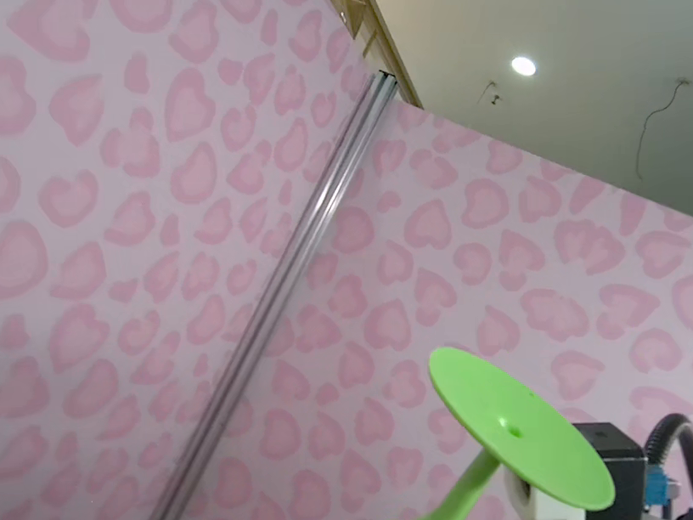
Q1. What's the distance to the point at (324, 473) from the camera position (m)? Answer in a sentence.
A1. The point at (324, 473) appears at a camera distance of 0.828 metres.

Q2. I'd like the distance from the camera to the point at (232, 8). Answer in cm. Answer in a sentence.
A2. The camera is separated from the point at (232, 8) by 64.2 centimetres.

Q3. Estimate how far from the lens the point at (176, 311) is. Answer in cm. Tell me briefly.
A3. The point at (176, 311) is at a depth of 74.0 centimetres.

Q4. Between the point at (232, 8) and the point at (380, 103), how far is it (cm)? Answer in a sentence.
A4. The segment joining the point at (380, 103) and the point at (232, 8) has a length of 31.8 centimetres.

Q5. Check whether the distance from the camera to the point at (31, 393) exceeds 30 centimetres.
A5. yes

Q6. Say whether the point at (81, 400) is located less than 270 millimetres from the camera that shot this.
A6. no

